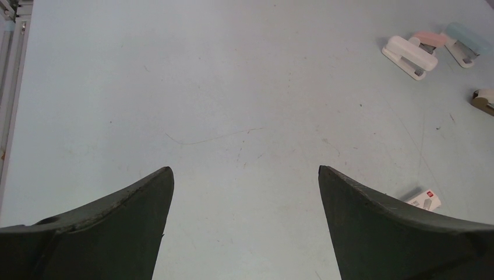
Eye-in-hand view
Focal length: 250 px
What's the remaining forward stroke to the small white box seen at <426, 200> in centimeters? Roughly is fine.
10 centimetres along the approach axis.

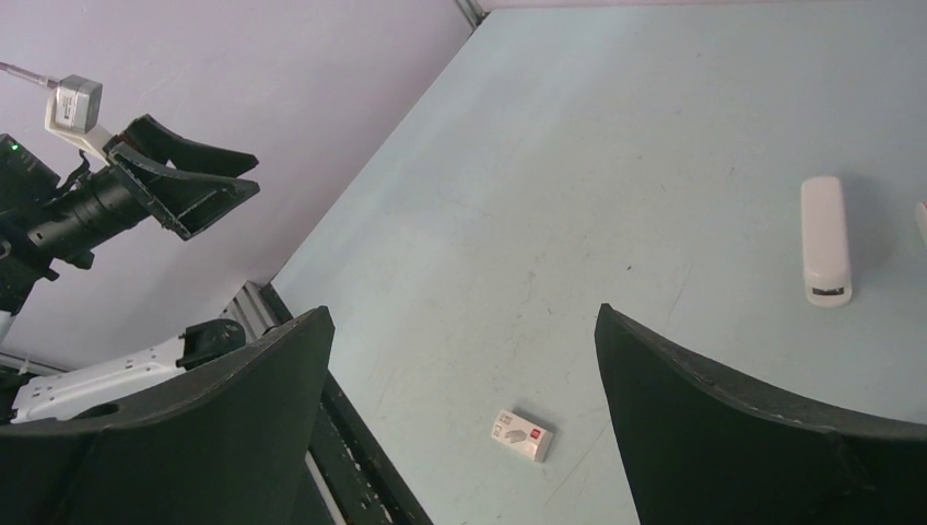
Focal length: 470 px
What's the remaining forward stroke to the small white box seen at <519, 434> in centimeters? Roughly is fine.
7 centimetres along the approach axis.

